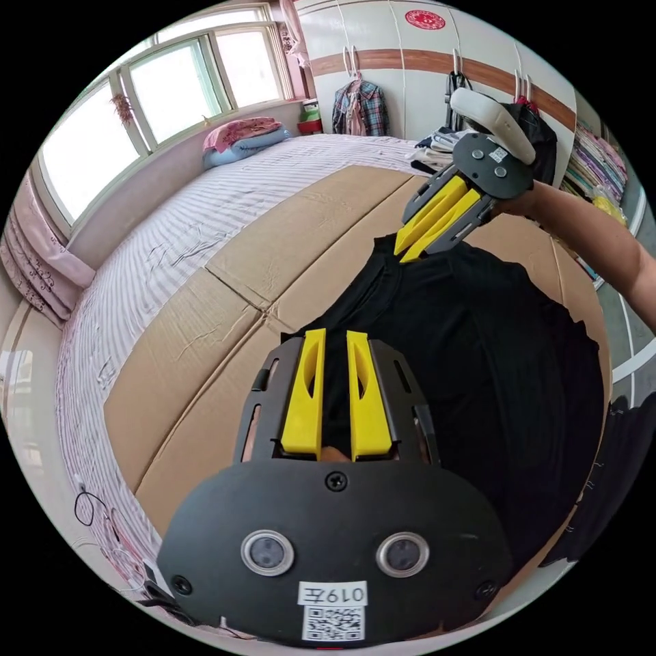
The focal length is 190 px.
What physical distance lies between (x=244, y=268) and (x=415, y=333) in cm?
35.7

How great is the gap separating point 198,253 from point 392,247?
1.882 ft

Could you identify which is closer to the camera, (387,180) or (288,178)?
(387,180)

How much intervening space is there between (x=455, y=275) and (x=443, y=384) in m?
0.200

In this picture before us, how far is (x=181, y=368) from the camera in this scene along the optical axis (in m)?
0.290

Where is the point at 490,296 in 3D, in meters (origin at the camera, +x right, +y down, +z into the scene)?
(0.276, -0.064, 0.262)

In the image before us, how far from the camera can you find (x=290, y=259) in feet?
1.215

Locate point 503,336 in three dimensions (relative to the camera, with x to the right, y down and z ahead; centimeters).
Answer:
(26.9, 0.5, 22.9)

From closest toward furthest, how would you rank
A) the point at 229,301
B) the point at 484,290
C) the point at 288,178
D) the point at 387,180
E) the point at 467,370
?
the point at 467,370
the point at 484,290
the point at 229,301
the point at 387,180
the point at 288,178

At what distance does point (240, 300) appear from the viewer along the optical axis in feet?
1.108

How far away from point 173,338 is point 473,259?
63.1cm

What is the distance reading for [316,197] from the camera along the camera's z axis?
0.486 m

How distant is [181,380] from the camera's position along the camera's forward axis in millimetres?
280

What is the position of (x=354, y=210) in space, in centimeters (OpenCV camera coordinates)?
(6.0, -31.2, 43.0)

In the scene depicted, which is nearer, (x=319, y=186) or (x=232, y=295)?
(x=232, y=295)

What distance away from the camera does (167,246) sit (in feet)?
1.916

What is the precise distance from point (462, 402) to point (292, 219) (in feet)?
1.716

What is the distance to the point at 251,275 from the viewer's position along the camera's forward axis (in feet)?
1.196

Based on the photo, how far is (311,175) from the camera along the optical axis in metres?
0.638

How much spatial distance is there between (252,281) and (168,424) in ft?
1.041

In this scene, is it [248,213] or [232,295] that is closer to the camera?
[232,295]

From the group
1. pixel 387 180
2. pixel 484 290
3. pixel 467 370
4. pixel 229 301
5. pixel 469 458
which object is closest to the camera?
pixel 469 458

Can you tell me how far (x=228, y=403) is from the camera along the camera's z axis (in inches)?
10.09
